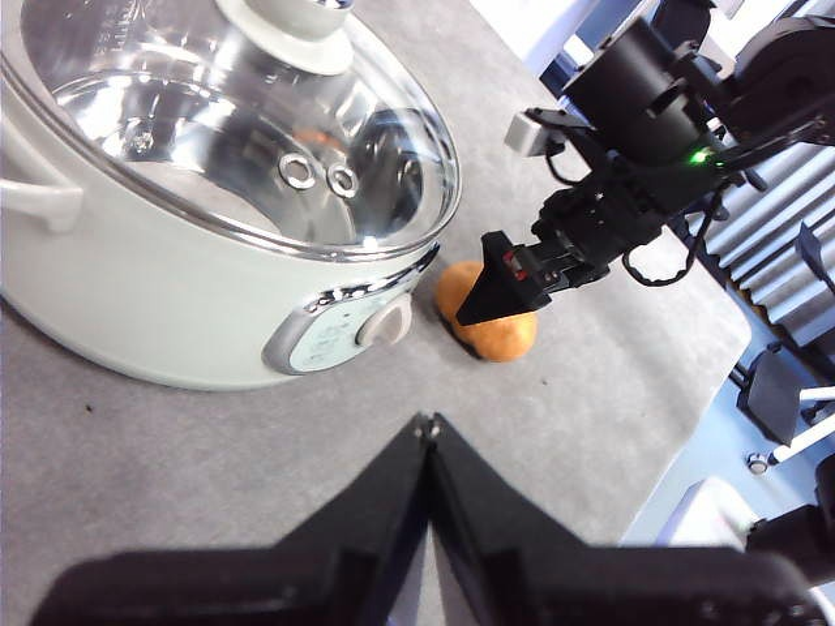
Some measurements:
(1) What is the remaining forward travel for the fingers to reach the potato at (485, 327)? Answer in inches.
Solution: Looks like 12.6 inches.
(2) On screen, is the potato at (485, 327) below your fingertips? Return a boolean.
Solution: False.
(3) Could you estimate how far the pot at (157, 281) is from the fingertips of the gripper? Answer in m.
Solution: It's 0.173 meters.
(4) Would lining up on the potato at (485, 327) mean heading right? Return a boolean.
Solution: true
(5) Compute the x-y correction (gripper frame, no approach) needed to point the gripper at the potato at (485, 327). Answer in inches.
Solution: Move the gripper 1.8 inches to the right and 4.1 inches down.
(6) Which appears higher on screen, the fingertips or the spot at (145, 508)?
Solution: In the shot, the fingertips appear higher than the spot at (145, 508).
